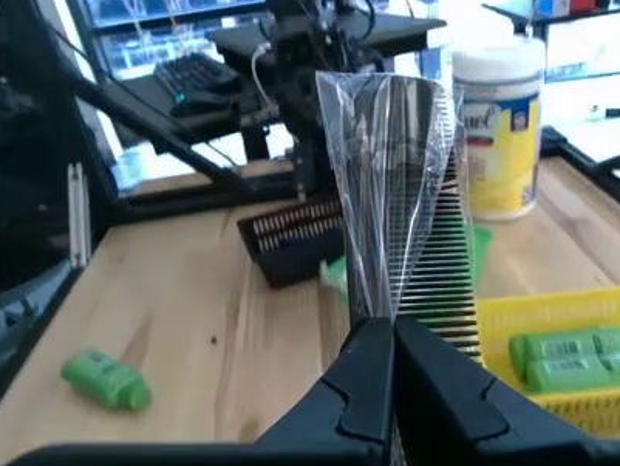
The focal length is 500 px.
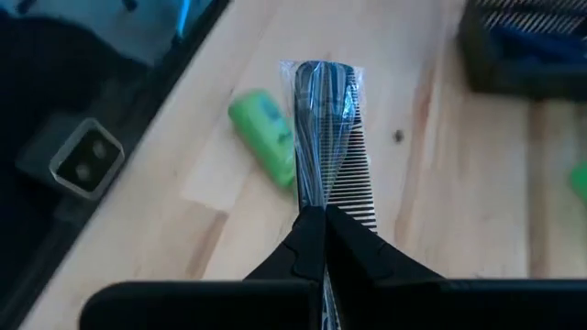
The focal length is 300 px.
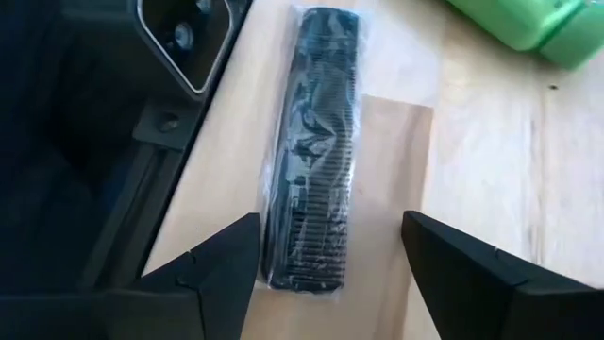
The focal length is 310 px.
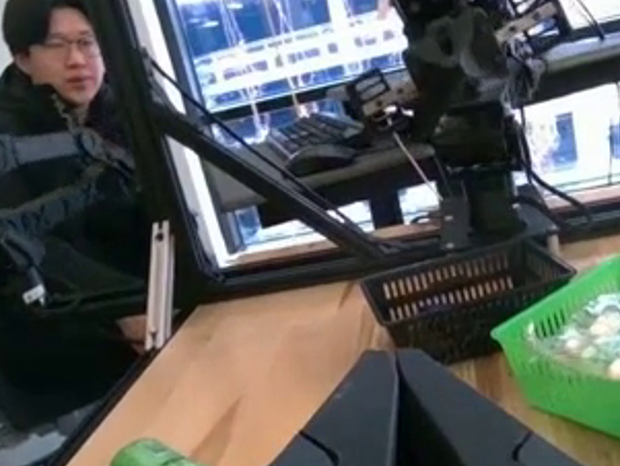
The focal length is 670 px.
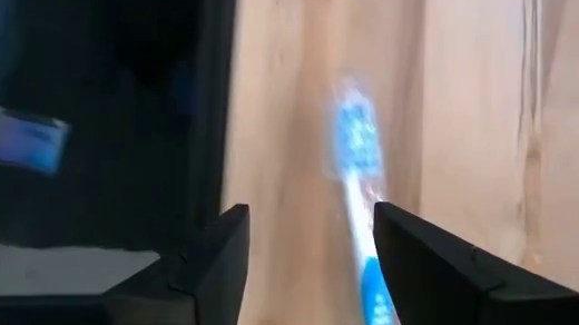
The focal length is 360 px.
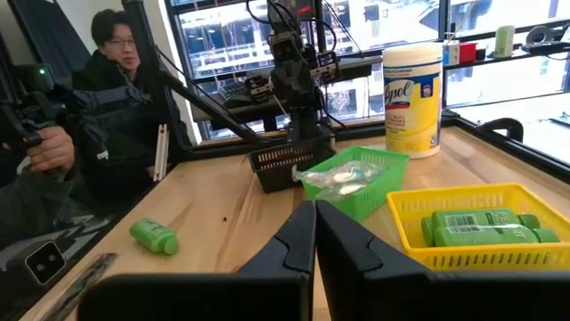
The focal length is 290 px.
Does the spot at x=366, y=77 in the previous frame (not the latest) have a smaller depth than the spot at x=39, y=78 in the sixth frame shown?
yes
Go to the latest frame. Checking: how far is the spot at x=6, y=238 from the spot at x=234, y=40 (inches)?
124.6 inches
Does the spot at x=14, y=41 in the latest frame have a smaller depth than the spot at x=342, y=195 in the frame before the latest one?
no
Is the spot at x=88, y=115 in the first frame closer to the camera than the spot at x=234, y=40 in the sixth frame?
yes
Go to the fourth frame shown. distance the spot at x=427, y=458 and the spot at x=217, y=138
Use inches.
29.0 inches
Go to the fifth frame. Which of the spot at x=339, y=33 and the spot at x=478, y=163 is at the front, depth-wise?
the spot at x=478, y=163
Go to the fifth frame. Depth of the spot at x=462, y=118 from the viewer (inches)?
6.0 inches
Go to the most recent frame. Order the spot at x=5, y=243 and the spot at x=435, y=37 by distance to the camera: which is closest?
the spot at x=5, y=243
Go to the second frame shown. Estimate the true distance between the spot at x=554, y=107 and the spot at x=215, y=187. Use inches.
13.2 inches
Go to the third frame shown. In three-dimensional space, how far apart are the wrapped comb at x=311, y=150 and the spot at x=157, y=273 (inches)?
2.9 inches
